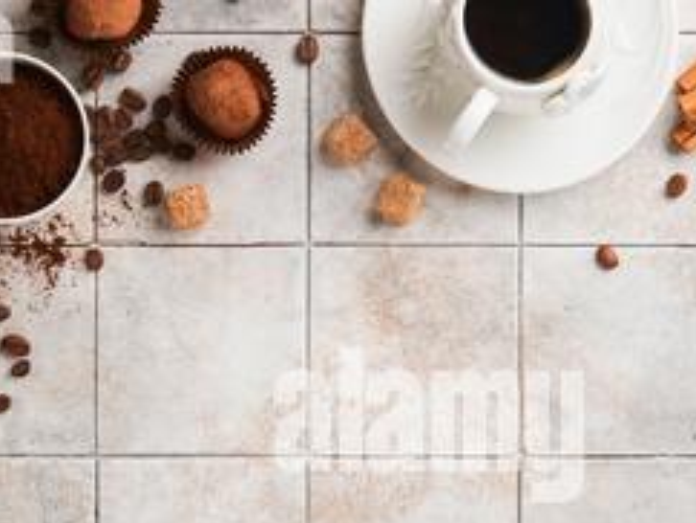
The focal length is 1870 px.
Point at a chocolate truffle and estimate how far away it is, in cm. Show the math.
Location: (225, 99)
Edges: (205, 67), (248, 133)
Size in the image = √((248 − 205)² + (133 − 67)²) = 79 px
Physical size ≈ 3.6 cm
Distance from the camera = focal length × physical size / size in the image = 1870 × 3.6 / 79 = 85.2 cm
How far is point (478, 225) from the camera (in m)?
0.891
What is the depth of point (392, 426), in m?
0.896
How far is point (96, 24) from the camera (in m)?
0.849
